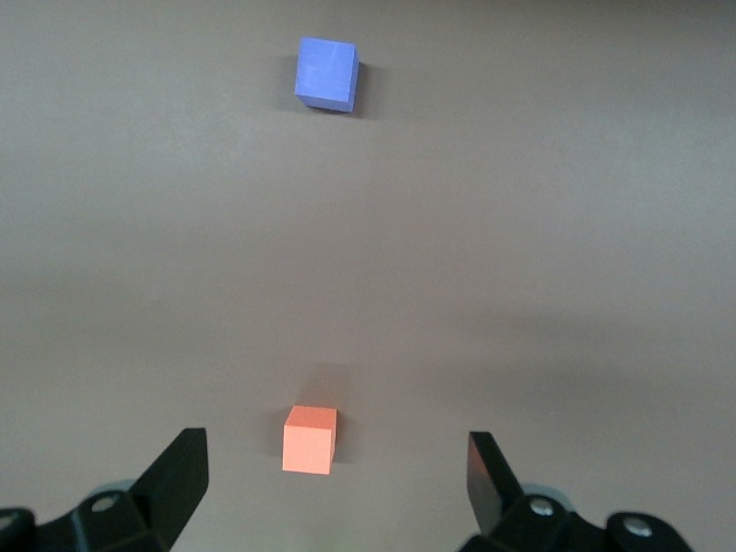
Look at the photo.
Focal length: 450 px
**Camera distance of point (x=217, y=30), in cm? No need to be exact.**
53 cm

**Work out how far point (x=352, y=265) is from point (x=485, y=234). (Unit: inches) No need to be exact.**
7 in

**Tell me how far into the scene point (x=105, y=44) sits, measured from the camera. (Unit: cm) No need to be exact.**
54 cm

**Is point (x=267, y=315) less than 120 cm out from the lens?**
yes

